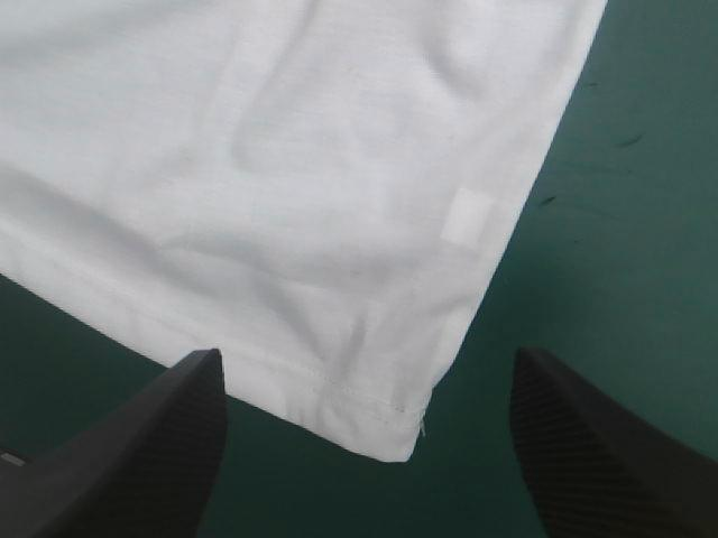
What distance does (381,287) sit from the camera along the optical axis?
207mm

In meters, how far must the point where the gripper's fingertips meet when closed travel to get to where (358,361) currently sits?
0.090

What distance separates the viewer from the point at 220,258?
0.720 ft

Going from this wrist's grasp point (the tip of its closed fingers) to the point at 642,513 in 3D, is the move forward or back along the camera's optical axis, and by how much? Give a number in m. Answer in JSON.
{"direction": "back", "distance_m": 0.053}

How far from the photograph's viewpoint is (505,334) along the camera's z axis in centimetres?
20.5

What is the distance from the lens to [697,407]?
0.194 meters

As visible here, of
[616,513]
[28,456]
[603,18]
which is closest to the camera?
[616,513]

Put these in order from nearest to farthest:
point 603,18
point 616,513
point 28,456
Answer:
point 616,513 < point 603,18 < point 28,456

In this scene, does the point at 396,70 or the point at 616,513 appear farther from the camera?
the point at 396,70

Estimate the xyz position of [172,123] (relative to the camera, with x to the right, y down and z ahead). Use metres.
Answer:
(-0.073, -0.047, 0.218)

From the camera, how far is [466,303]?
201mm

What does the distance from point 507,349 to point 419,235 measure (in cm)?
5.4

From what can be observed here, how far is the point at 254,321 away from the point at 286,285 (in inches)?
0.80

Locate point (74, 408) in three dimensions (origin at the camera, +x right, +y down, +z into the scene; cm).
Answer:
(-12.4, 7.3, 24.4)

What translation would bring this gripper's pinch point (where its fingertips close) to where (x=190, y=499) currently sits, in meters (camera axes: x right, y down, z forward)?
(-0.032, 0.015, -0.020)

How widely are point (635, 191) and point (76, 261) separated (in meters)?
0.216

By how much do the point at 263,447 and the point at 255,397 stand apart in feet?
0.074

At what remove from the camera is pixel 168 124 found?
8.60 inches

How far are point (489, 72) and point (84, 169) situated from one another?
0.163 metres

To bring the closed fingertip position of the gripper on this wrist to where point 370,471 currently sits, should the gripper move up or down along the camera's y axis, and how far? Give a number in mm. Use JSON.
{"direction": "down", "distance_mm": 58}

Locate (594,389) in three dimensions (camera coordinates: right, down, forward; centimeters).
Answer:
(4.2, 2.6, 9.9)

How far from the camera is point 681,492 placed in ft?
0.223

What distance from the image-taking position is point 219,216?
218 millimetres

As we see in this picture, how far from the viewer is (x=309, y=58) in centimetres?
20.3

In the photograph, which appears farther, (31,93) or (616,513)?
(31,93)

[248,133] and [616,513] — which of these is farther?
[248,133]
